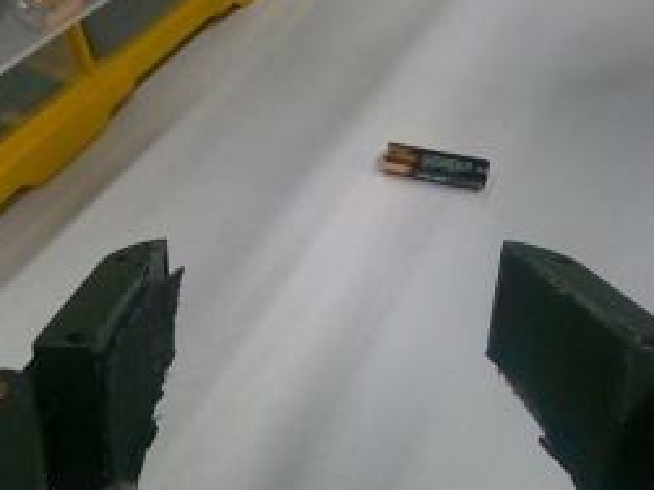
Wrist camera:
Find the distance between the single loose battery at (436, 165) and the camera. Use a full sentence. The camera sees the single loose battery at (436, 165) at a depth of 27.9 centimetres.
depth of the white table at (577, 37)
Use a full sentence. The depth at the white table at (577, 37) is 37.0 centimetres.
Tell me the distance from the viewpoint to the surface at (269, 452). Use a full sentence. The surface at (269, 452) lies at roughly 20.1 centimetres from the camera.
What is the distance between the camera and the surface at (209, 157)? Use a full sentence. Along the camera's viewing axis, the surface at (209, 157) is 29.0 centimetres out.
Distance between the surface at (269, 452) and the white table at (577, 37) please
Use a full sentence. The Euclidean distance from the surface at (269, 452) to the white table at (577, 37) measures 32.1 centimetres.
